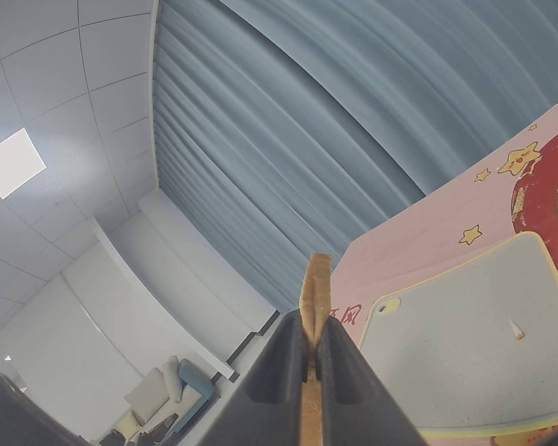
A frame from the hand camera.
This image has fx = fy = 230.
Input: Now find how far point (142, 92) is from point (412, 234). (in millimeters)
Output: 2658 mm.
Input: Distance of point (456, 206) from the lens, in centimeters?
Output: 33.0 cm.
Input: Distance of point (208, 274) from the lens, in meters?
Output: 3.517 m.
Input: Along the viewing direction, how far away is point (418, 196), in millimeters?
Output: 942 mm.
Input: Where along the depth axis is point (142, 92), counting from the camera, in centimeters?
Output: 195.9 cm.
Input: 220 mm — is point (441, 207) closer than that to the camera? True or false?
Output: False.
